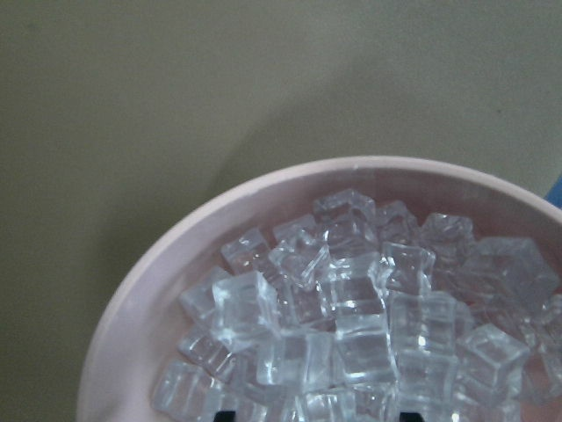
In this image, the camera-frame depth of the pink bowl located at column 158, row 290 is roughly 16.1 centimetres.
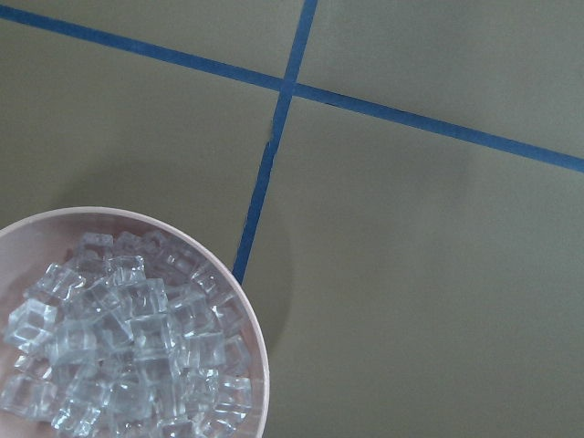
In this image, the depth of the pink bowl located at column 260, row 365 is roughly 24.8 centimetres.
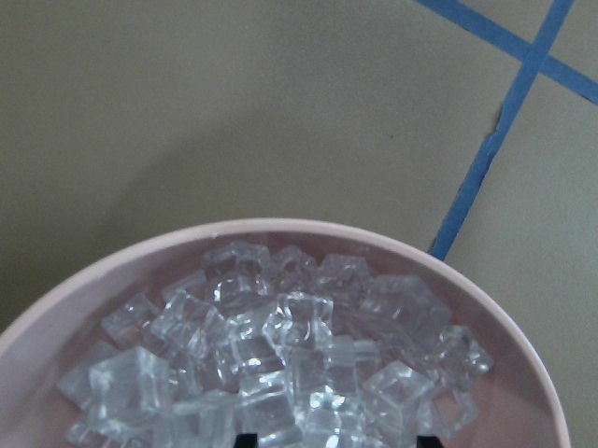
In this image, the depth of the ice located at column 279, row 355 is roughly 16.4 centimetres.
